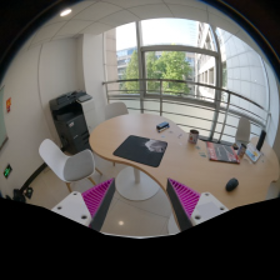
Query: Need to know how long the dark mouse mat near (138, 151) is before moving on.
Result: Measured along its longest side, the dark mouse mat near (138, 151) is about 29.5 cm.
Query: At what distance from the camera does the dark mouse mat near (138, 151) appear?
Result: As far as I can tell, the dark mouse mat near (138, 151) is 68.0 cm from the camera.
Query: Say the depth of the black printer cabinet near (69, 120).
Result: Along the camera's viewing axis, the black printer cabinet near (69, 120) is 132.5 cm out.
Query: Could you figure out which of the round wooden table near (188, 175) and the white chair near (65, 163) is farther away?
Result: Checking the round wooden table near (188, 175) against the white chair near (65, 163), the farther from the camera turns out to be the white chair.
